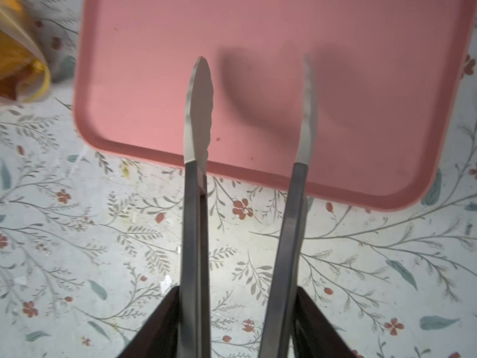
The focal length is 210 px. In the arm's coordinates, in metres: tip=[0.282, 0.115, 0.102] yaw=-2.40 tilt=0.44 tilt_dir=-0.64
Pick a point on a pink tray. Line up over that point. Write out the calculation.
Pink tray: pixel (384, 49)
Going straight down, the gripper lands at: (250, 237)
Offset right in the picture ≈ 0.107 m
Offset up in the picture ≈ 0.148 m
Picture right, in the arm's axes = (cos(yaw), sin(yaw)) = (cos(-2.40), sin(-2.40)) = (-0.737, -0.675)
Picture up, in the arm's axes = (-sin(yaw), cos(yaw)) = (0.675, -0.737)
Move = offset right * picture right + offset up * picture up = 0.107 * (-0.737, -0.675) + 0.148 * (0.675, -0.737) = (0.021, -0.181) m
New position = tip + move = (0.282, 0.115) + (0.021, -0.181) = (0.303, -0.066) m
Distance to move = sqrt(0.021^2 + (-0.181)^2) = 0.182 m
Lined up before moving (within 0.02 m)? 0.182 >= 0.02, so no
